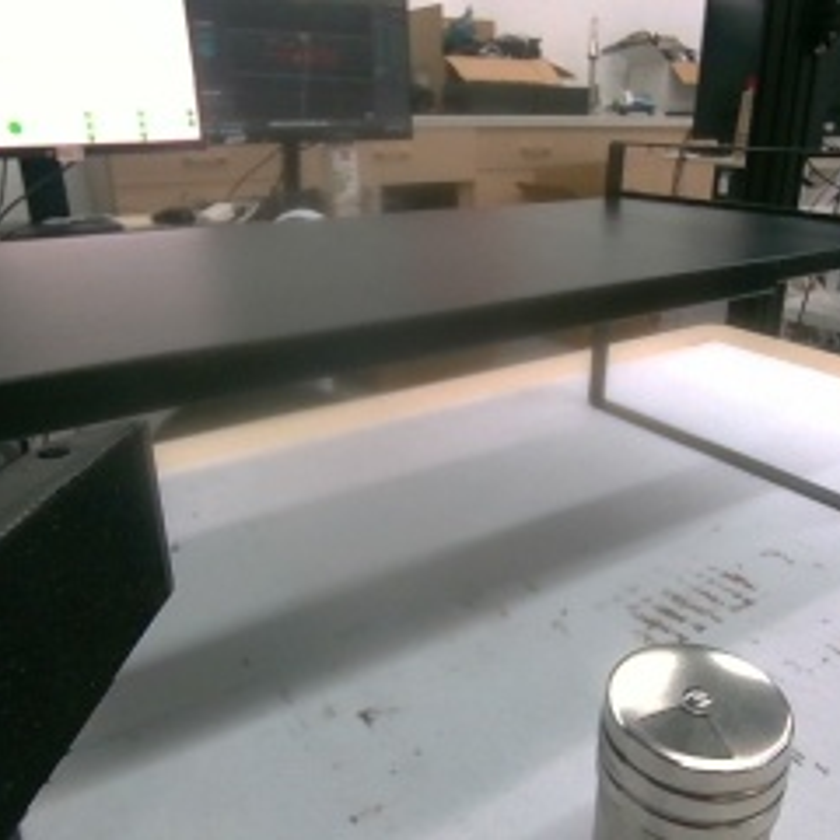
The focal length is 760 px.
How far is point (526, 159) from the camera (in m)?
2.951
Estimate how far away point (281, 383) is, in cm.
18.6
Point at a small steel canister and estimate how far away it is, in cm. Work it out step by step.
Pixel: (698, 719)
Opposite edges: (600, 742), (789, 742)
Size in pixels = 789 - 600 = 189 px
Real size ≈ 3.9 cm
Depth = focal length * real size / size in pixels = 760 * 3.9 / 189 = 15.7 cm
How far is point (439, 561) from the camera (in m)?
0.361
